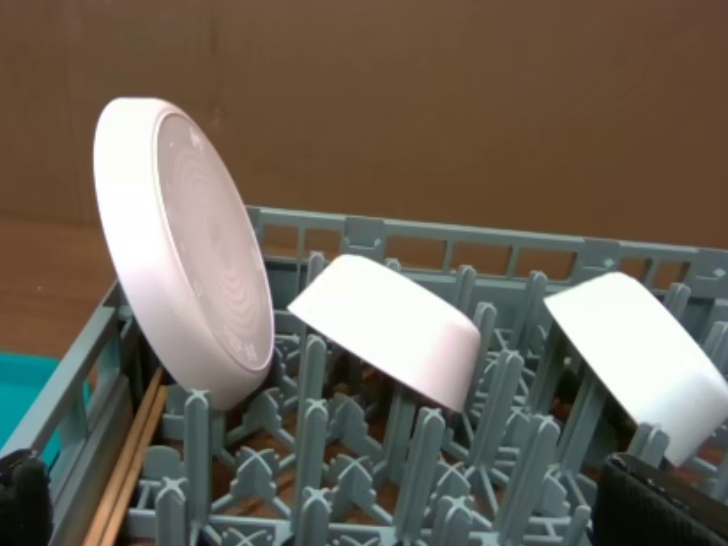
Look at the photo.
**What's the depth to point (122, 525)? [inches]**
10.6 in

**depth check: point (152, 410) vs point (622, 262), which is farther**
Point (622, 262)

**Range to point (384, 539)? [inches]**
11.3 in

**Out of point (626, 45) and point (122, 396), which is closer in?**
Point (122, 396)

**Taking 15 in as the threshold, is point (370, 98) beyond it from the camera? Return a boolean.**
True

